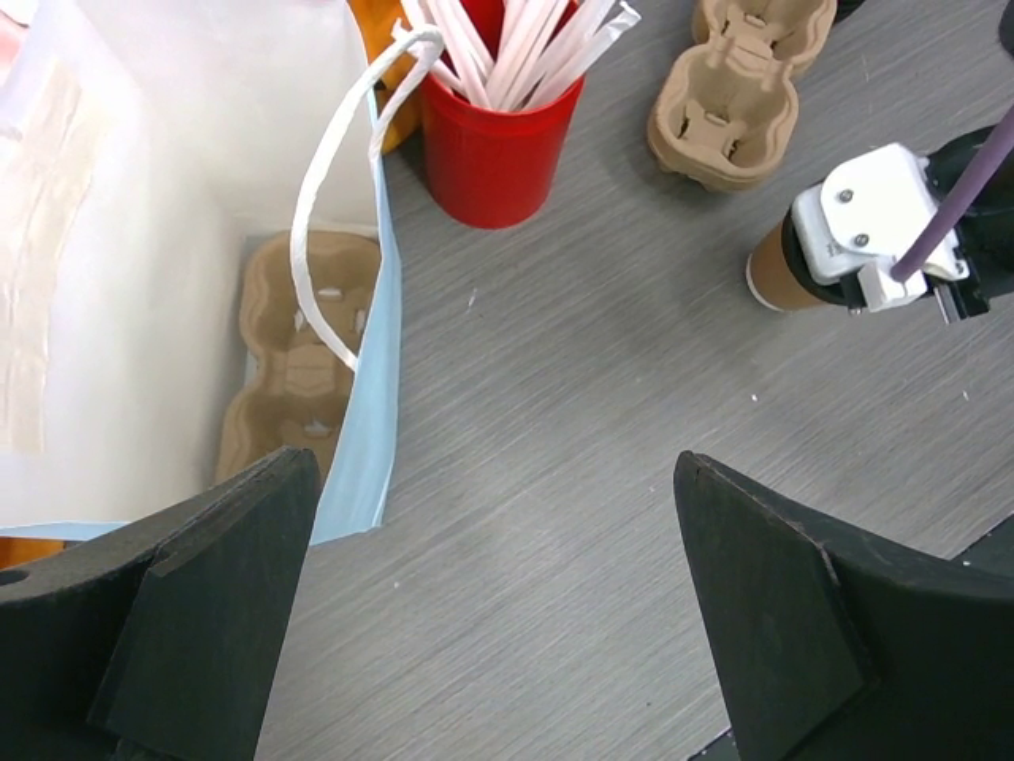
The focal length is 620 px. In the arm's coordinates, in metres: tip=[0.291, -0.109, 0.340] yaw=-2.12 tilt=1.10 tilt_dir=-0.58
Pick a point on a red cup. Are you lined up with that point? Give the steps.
Red cup: at (491, 159)
Going straight down, the gripper lands at: (469, 505)
Error right in the picture ≈ 0.010 m
Error up in the picture ≈ 0.221 m
Picture right, in the arm's axes = (cos(yaw), sin(yaw)) = (cos(-2.12), sin(-2.12)) = (-0.522, -0.853)
Picture up, in the arm's axes = (-sin(yaw), cos(yaw)) = (0.853, -0.522)
Move = error right × picture right + error up × picture up = 0.010 × (-0.522, -0.853) + 0.221 × (0.853, -0.522) = (0.183, -0.124) m
New position = tip + move = (0.291, -0.109) + (0.183, -0.124) = (0.474, -0.233) m
Length of the move = √(0.183² + (-0.124)²) = 0.221 m
Lined up (within 0.02 m)? 0.221 ≥ 0.02, so no
